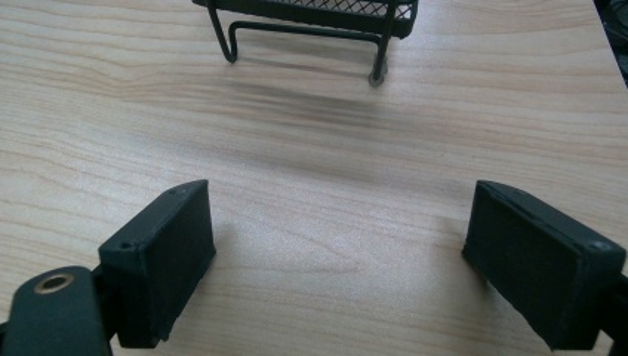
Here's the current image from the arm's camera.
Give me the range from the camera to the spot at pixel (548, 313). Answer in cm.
Close to 6.3 cm.
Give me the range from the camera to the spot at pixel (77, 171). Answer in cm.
Close to 11.5 cm.
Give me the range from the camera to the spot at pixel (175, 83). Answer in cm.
Close to 13.5 cm.
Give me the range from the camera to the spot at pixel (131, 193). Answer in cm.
Close to 11.1 cm.
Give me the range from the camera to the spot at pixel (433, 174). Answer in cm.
Close to 11.4 cm.
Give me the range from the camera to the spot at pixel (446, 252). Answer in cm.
Close to 10.1 cm.
